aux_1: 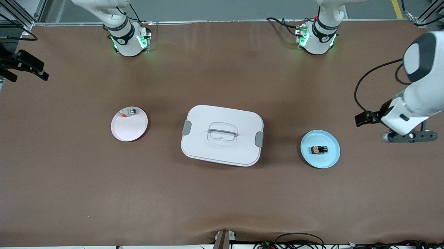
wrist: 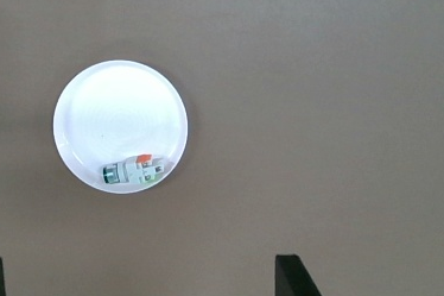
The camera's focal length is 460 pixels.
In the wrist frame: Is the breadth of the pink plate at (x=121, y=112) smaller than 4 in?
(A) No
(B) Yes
(A)

